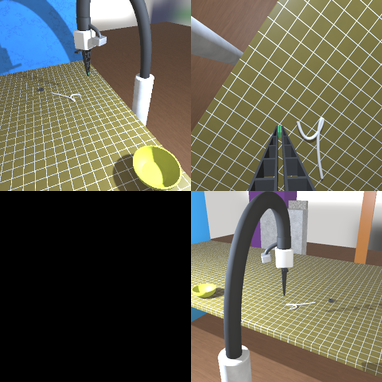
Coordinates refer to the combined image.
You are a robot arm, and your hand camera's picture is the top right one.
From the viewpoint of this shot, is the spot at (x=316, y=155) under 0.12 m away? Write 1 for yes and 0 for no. 0
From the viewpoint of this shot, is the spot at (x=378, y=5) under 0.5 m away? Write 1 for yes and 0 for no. 1
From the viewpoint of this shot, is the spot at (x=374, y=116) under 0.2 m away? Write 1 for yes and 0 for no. 0
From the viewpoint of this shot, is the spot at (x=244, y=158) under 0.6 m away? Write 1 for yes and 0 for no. 1
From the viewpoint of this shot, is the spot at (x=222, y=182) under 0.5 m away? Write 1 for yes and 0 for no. 1
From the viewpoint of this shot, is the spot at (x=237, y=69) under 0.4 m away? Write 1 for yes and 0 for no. 1
